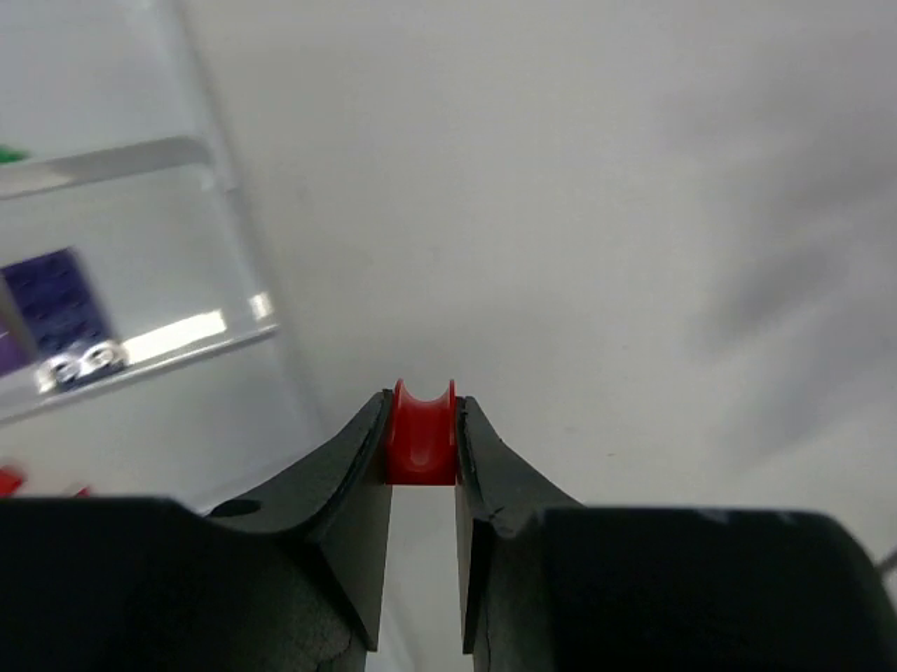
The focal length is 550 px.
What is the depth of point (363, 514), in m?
0.072
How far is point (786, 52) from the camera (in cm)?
47.9
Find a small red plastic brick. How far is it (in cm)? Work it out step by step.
Position in the image: (422, 438)
Endpoints: (387, 433), (456, 433)
Span in the image = 456 - 387 = 69 px
Real span ≈ 1.4 cm
Distance from the camera = focal length × real span / span in the image = 550 × 1.4 / 69 = 11.2 cm
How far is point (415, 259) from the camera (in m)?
0.338
